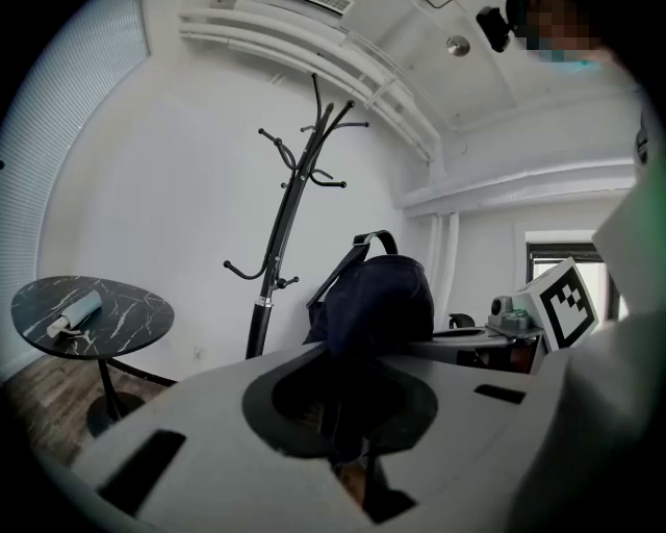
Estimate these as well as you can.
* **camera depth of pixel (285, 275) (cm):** 105.9
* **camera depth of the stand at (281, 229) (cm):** 40.9
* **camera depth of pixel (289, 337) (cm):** 108.2
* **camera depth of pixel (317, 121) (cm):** 42.9
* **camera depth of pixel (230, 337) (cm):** 88.8
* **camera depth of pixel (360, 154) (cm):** 132.5
